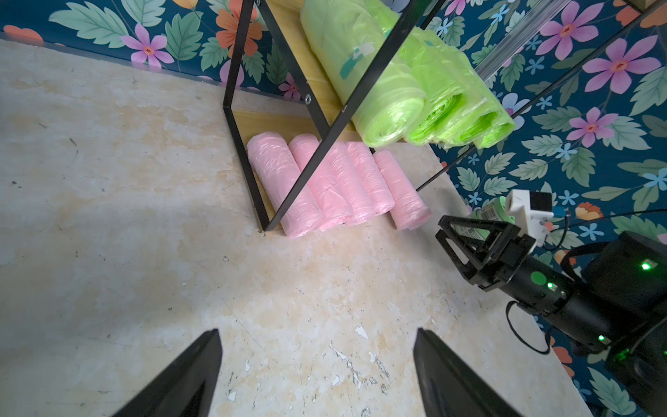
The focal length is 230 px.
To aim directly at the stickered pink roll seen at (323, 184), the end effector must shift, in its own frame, down.
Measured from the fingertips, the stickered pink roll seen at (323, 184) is 233 millimeters away.
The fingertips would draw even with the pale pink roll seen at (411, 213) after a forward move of 279 millimeters.
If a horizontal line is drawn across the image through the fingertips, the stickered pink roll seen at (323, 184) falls above it.
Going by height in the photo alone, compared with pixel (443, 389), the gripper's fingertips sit higher.
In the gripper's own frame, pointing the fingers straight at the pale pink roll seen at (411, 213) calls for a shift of 147 millimeters to the right and 91 millimeters down.
